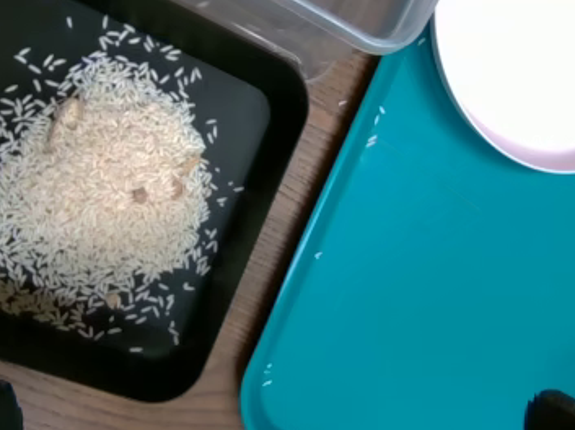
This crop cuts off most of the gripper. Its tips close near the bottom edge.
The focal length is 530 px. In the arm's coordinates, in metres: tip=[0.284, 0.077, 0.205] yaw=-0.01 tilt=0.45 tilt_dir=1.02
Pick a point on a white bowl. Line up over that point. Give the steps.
White bowl: pixel (564, 15)
Spot straight below the gripper: (182, 255)
Offset right in the image: about 0.245 m
Offset up in the image: about 0.155 m
Image right, in the arm's axes = (cos(yaw), sin(yaw)) = (cos(-0.01), sin(-0.01)) = (1.000, -0.010)
Image up, in the arm's axes = (-sin(yaw), cos(yaw)) = (0.010, 1.000)
Move = offset right * image right + offset up * image up = 0.245 * (1.000, -0.010) + 0.155 * (0.010, 1.000) = (0.247, 0.153) m
New position = tip + move = (0.284, 0.077) + (0.247, 0.153) = (0.531, 0.230) m
Distance to move = sqrt(0.247^2 + 0.153^2) = 0.291 m
Lined up already (within 0.02 m)? 0.291 >= 0.02, so no
